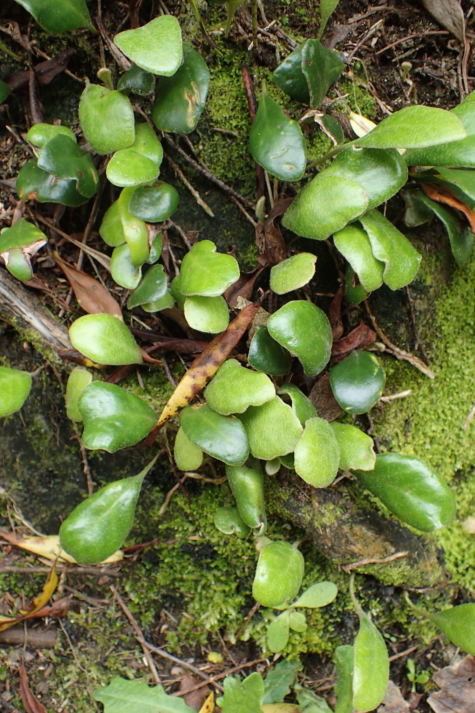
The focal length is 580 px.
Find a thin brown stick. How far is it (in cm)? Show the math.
Pixel: (137, 634)
Opposite edges: (112, 584), (160, 683)
Span in the image = √((160 - 112)² + (683 - 584)²) = 110 px
Actual span ≈ 4.2 cm
Depth = focal length × actual span / span in the image = 580 × 4.2 / 110 = 22.1 cm
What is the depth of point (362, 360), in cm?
18.7
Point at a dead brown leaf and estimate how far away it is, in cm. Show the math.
Pixel: (89, 291)
Opposite edges: (52, 256), (122, 321)
Span in the image = √((122 - 52)² + (321 - 256)²) = 96 px
Actual span ≈ 3.3 cm
Depth = focal length × actual span / span in the image = 580 × 3.3 / 96 = 19.9 cm
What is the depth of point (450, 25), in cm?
20.7
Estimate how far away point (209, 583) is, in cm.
21.7
